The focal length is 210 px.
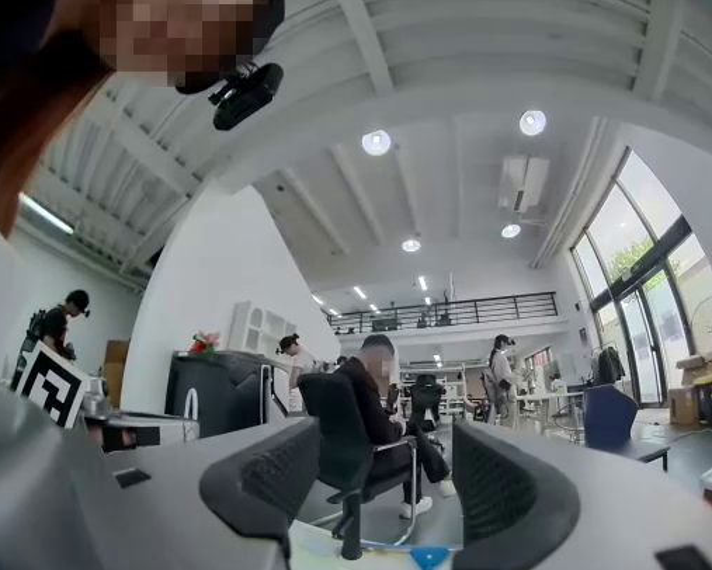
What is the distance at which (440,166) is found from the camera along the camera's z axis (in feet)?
16.41

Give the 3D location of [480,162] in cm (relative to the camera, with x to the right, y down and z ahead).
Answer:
(304.0, -321.3, 455.0)

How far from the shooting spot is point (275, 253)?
355.3 centimetres

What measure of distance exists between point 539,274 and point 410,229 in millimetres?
4761

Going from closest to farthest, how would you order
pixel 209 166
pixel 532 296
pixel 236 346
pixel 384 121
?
pixel 384 121
pixel 209 166
pixel 236 346
pixel 532 296

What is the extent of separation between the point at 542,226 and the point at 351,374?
7.65 m

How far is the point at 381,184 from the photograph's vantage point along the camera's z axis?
5929 millimetres

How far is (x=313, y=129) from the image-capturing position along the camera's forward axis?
4.354 feet

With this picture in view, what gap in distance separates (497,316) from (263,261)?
668.4cm

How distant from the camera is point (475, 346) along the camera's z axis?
600.7cm

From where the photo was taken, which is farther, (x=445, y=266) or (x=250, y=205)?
(x=445, y=266)

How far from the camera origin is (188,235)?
4.925 feet

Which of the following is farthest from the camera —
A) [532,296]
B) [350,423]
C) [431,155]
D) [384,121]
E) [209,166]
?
[532,296]

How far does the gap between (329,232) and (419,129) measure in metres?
4.18

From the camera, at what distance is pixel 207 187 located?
1.59 m

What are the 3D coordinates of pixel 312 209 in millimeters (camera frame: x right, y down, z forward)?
(-1338, -2300, 6428)

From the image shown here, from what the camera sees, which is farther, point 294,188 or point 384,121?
point 294,188

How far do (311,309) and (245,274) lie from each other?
1.75 m

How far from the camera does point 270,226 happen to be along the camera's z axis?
11.460 ft

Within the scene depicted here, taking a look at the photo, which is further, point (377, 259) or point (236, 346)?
point (377, 259)

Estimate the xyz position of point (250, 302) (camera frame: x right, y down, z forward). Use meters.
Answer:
(-1.398, 0.207, 2.701)

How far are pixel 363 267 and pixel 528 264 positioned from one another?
19.575 feet

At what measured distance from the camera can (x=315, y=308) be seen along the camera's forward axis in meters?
4.51
